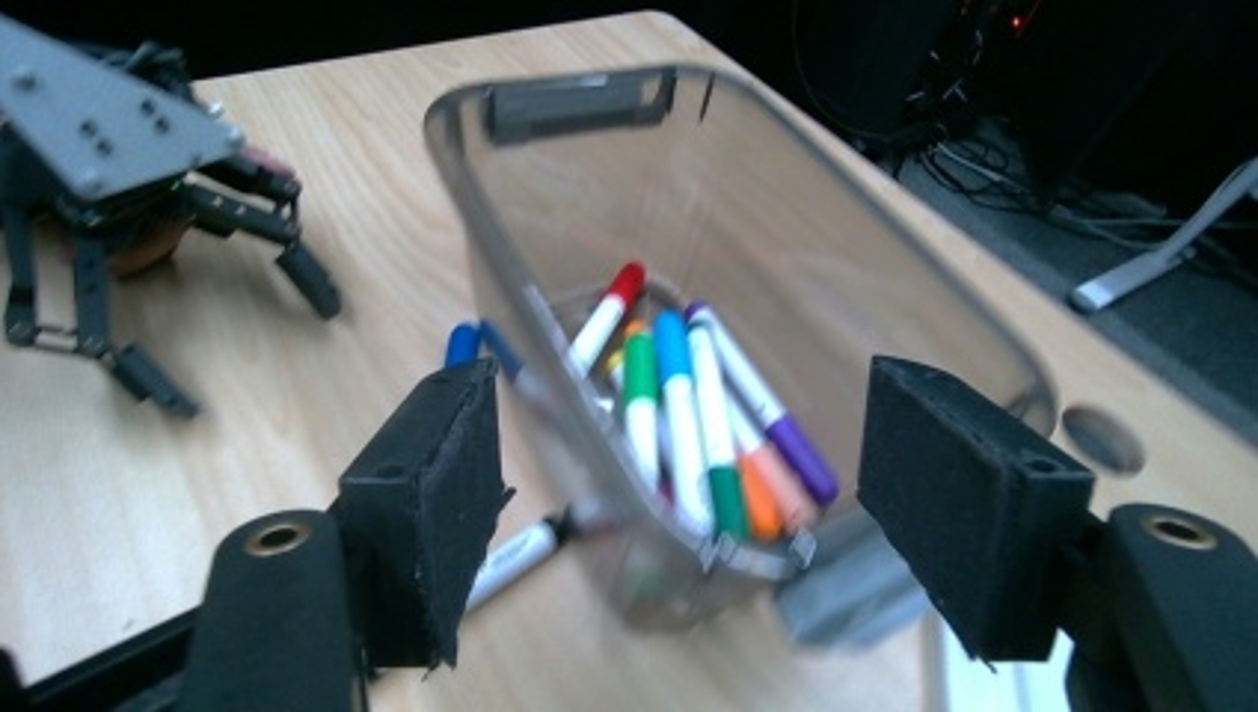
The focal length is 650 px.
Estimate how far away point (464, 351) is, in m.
0.327
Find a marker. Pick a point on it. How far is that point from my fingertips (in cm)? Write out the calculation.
Where the fingertips would meet: pixel (678, 394), depth ≈ 11.2 cm
Marker: pixel (769, 413), depth ≈ 33.0 cm
Ahead = object depth - fingertip depth = 33.0 - 11.2 = 21.8 cm
Right of the fingertips ≈ 6.4 cm
Down from the fingertips ≈ 2.3 cm
Distance = √(ahead² + right² + down²) = √(21.8² + 6.4² + 2.3²) = 22.8 cm
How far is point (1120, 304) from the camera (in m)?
1.536
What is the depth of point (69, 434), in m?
0.283
